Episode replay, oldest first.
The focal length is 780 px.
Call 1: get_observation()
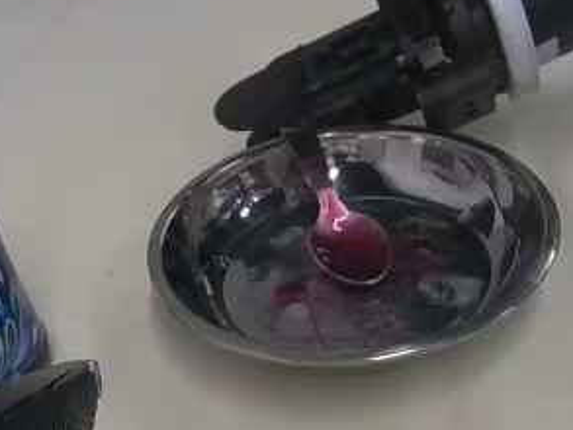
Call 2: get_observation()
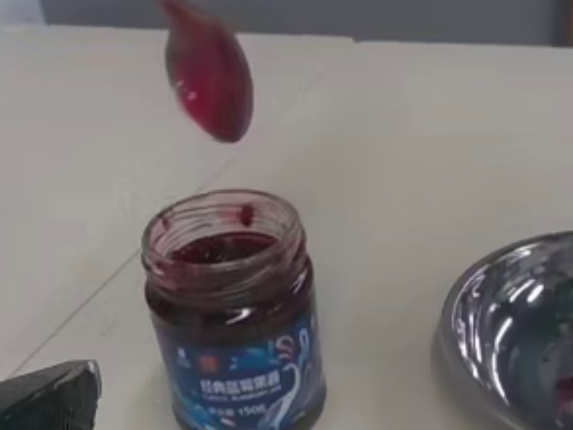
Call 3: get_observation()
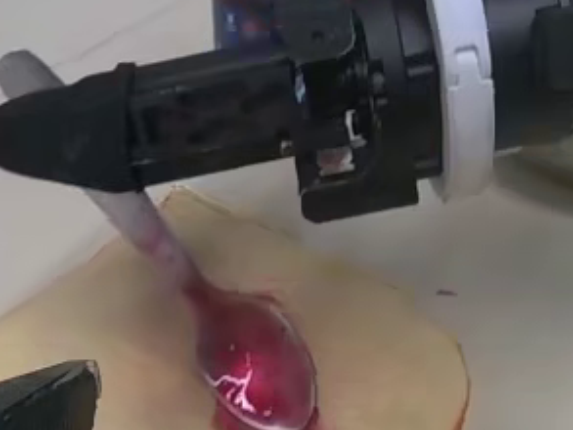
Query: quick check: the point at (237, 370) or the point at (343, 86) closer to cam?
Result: point at (343, 86)
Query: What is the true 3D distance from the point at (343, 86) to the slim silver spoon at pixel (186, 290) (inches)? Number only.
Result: 3.2
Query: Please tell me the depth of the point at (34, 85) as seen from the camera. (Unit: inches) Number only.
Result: 7.6
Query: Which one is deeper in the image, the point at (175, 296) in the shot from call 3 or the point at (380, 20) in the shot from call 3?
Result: point at (175, 296) in the shot from call 3
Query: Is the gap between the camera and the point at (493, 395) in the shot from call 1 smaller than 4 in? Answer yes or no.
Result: No
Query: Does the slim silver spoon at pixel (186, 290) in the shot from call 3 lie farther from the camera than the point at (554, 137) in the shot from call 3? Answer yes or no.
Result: Yes
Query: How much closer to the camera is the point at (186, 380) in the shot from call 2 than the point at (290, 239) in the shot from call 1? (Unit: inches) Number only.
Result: 1.7
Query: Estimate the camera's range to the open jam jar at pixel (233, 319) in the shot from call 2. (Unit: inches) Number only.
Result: 9.1
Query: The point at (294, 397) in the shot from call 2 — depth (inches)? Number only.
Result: 9.9
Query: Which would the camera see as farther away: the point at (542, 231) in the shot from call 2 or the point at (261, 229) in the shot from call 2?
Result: point at (542, 231) in the shot from call 2
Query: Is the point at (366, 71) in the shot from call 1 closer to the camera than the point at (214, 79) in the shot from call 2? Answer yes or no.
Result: No
